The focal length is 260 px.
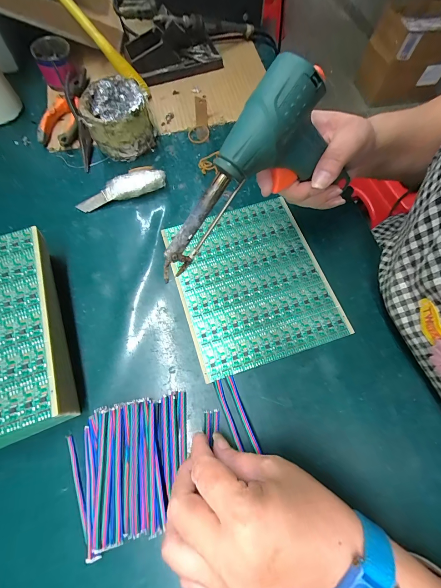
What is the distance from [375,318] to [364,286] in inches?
1.47

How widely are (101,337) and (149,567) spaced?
0.665 ft

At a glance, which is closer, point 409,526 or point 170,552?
point 170,552

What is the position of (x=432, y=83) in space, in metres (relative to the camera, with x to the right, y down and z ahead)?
(1.221, -1.213, 1.521)

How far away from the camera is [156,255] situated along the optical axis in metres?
0.322

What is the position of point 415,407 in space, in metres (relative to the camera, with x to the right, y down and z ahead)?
(0.189, 0.110, 0.256)

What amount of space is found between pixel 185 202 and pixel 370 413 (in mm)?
320

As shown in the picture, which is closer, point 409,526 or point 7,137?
point 409,526

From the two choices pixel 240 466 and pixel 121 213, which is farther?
pixel 121 213

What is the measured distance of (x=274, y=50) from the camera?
517 mm

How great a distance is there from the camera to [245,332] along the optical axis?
0.935ft

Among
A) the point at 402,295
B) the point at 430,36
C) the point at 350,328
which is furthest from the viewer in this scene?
the point at 430,36

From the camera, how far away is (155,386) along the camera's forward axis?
26.7 cm

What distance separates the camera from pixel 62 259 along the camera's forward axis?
32.4cm

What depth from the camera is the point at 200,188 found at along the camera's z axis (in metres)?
0.357

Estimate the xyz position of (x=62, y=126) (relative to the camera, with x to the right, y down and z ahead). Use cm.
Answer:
(-23.7, -25.2, 39.6)

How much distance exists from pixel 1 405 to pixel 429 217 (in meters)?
0.382

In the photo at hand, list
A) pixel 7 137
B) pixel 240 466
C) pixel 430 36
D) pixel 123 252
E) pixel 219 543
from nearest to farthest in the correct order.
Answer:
pixel 219 543 < pixel 240 466 < pixel 123 252 < pixel 7 137 < pixel 430 36

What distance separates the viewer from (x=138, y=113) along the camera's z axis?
33.8cm

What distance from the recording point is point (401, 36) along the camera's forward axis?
1.483 m

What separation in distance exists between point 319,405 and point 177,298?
18.3cm

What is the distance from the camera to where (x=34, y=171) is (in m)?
0.377

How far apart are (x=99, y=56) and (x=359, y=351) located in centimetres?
59.1
